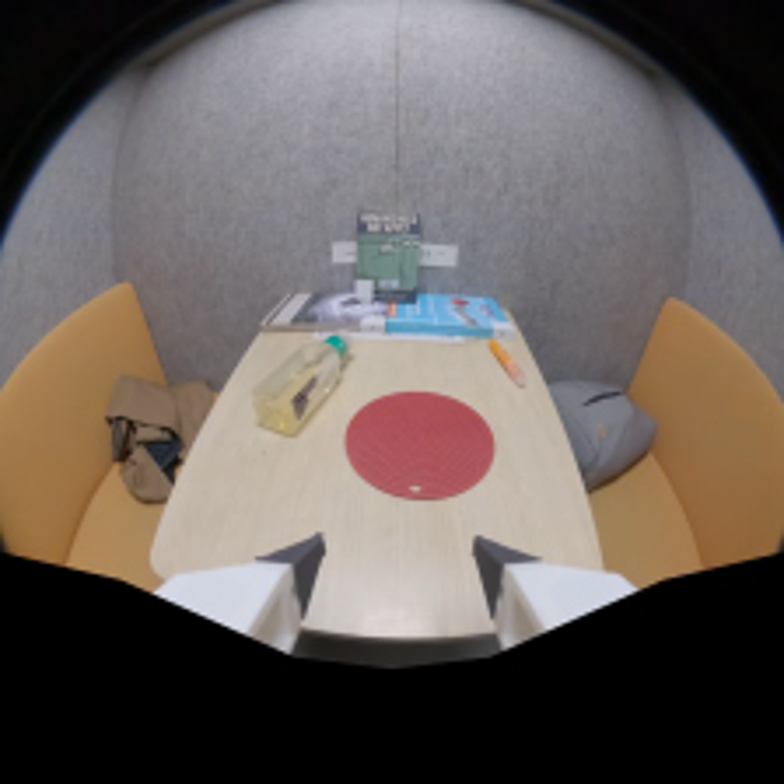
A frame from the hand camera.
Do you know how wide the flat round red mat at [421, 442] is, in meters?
Just about 0.166 m.
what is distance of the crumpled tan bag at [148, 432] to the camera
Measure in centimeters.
About 59.7 cm from the camera.
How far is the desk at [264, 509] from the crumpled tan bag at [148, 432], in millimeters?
It's about 598 mm.
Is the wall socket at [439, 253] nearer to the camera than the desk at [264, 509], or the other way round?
The closer one is the desk.
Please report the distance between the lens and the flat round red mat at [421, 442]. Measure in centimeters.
It's roughly 34.7 cm from the lens.
